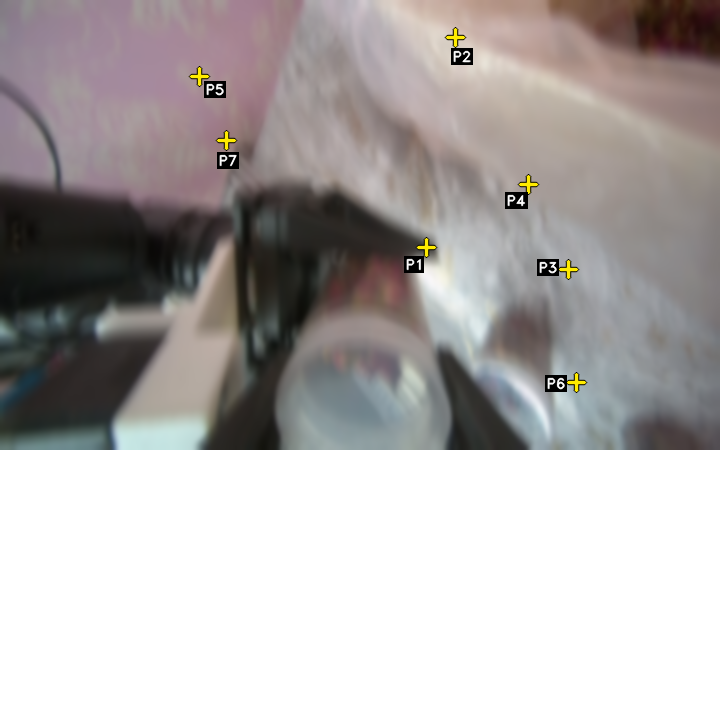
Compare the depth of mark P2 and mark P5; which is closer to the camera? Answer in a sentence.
That would be mark P2.
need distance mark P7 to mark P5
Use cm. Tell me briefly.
Estimated: 13.4 cm.
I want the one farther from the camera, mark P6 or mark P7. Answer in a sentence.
That would be mark P7.
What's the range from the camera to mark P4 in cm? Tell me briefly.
Somewhere near 10.5 cm.
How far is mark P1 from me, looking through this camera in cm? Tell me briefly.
14.3 cm from the camera.
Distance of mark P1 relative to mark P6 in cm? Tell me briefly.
roughly 26.7 cm
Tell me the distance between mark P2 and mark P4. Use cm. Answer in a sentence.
That's roughly 6.4 cm.
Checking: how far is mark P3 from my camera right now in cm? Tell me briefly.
Depth: 26.6 cm.
